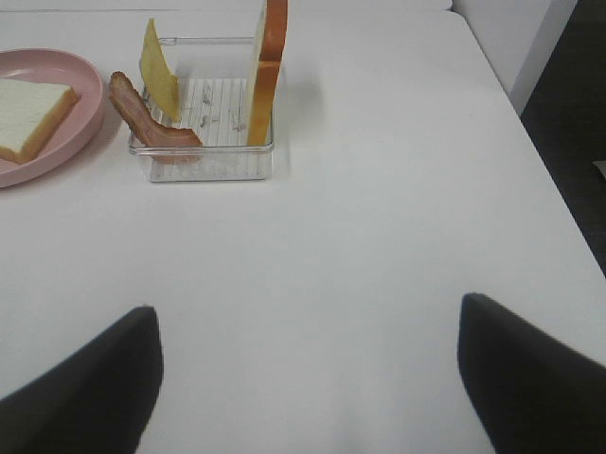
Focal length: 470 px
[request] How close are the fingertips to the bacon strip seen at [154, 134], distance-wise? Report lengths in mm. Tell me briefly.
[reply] About 370 millimetres.
